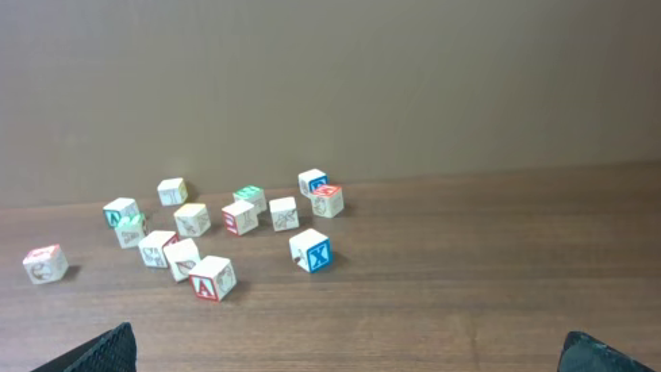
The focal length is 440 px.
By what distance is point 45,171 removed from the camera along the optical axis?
696 millimetres

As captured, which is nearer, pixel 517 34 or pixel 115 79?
pixel 517 34

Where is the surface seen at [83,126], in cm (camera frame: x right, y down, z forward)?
(-36.3, -8.7, 65.7)

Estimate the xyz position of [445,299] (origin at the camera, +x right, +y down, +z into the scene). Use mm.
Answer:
(103, 102, 388)

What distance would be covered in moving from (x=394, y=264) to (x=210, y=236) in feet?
0.79

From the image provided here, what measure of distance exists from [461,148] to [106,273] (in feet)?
1.56

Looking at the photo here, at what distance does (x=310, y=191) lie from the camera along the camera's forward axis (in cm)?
60.2

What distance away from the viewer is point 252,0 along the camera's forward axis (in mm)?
556

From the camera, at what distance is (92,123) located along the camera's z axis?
65.4 cm

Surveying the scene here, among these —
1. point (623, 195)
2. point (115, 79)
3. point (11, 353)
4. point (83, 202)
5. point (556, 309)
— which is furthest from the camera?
point (83, 202)

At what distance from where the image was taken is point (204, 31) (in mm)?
579

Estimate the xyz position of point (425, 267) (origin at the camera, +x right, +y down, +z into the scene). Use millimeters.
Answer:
(95, 81, 434)

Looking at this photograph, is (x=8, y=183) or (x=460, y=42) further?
(x=8, y=183)

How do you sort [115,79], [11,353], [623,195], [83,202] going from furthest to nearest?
1. [83,202]
2. [115,79]
3. [623,195]
4. [11,353]

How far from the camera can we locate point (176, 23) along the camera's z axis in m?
0.58

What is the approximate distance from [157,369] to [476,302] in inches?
10.75

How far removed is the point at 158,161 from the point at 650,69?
2.251 feet

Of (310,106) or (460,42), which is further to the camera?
(310,106)

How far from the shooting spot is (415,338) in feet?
1.14

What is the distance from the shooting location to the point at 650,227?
0.44 meters

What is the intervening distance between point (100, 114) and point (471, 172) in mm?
542

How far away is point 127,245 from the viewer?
1.815 ft

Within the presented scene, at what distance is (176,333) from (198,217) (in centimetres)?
18.4
